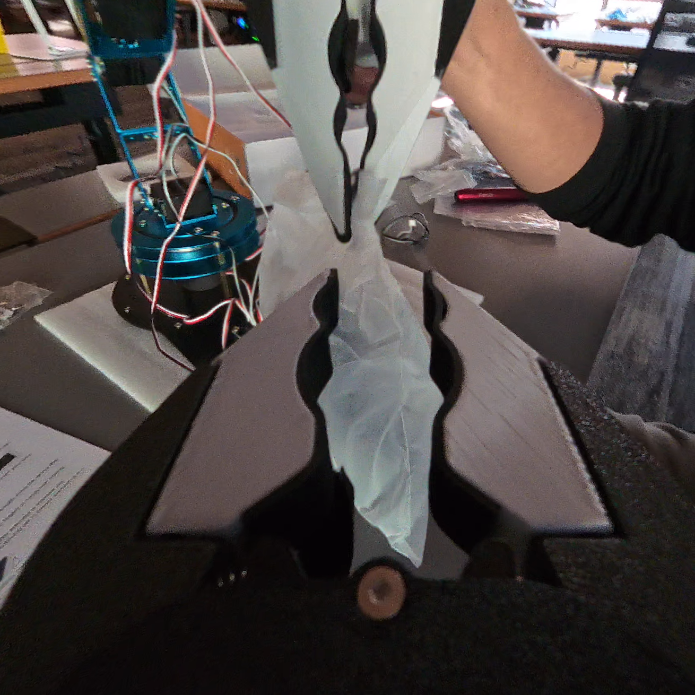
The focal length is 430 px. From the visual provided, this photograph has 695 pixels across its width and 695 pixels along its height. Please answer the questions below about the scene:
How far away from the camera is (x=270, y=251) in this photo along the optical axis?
0.624 ft

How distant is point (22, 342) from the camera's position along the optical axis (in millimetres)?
396

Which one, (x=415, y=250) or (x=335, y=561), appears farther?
(x=415, y=250)

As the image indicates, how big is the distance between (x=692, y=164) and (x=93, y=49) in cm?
43.8

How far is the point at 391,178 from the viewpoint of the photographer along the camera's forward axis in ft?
0.505

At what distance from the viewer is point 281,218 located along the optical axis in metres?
0.188

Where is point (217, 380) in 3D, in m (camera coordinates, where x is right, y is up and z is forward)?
(-0.026, -0.006, 0.093)

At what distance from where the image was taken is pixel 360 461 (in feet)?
0.583

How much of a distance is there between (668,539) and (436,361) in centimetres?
5.9

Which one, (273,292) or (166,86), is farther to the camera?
(166,86)

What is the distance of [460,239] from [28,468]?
46.3 cm

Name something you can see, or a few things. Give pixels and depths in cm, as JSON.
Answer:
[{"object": "red cylinder", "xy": [489, 195], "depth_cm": 58.1}, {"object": "crumpled white translucent plastic bag", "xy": [374, 385], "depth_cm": 16.6}, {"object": "dark table", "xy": [539, 292], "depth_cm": 43.6}, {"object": "blue metal robot arm kit", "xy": [187, 231], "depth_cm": 36.9}]

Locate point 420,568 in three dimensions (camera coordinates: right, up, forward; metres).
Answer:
(0.044, -0.122, 0.246)

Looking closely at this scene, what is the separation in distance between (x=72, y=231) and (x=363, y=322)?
1.765 ft

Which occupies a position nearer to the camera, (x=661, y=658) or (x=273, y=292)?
(x=661, y=658)

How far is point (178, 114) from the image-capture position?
14.76 inches

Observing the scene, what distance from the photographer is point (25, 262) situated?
0.491 m

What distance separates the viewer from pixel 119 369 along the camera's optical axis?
36.3 cm
